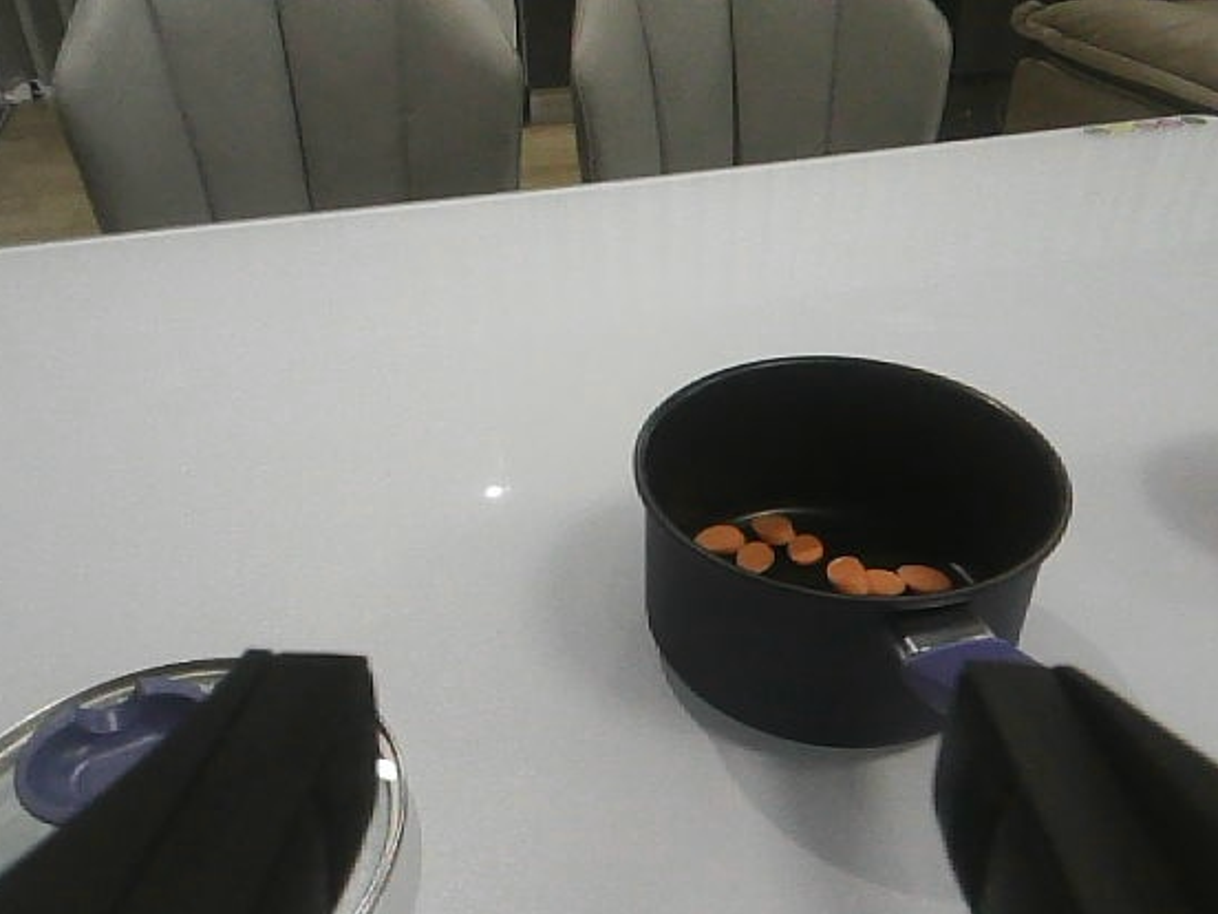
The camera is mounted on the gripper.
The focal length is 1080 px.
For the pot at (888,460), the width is 147 mm.
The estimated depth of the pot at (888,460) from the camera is 493 mm.
